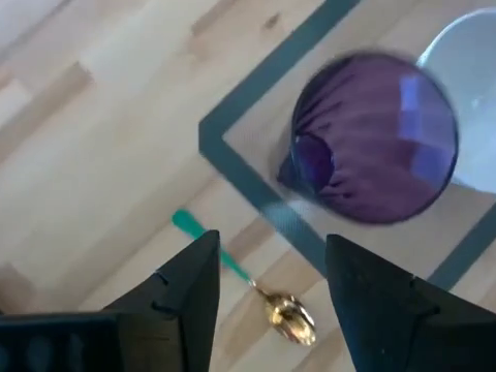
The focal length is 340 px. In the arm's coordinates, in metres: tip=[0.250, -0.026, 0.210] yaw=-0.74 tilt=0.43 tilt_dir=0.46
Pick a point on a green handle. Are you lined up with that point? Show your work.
Green handle: at (212, 244)
Where the gripper would land: (221, 221)
Error right in the picture: about -0.022 m
Error up in the picture: about 0.003 m
Picture right, in the arm's axes = (cos(yaw), sin(yaw)) = (cos(-0.74), sin(-0.74)) = (0.738, -0.674)
Picture up, in the arm's axes = (-sin(yaw), cos(yaw)) = (0.674, 0.738)
Move = error right * picture right + error up * picture up = -0.022 * (0.738, -0.674) + 0.003 * (0.674, 0.738) = (-0.014, 0.017) m
New position = tip + move = (0.250, -0.026) + (-0.014, 0.017) = (0.236, -0.009) m
Distance to move = sqrt((-0.014)^2 + 0.017^2) = 0.022 m
Lined up (within 0.02 m)? 0.022 >= 0.02, so no
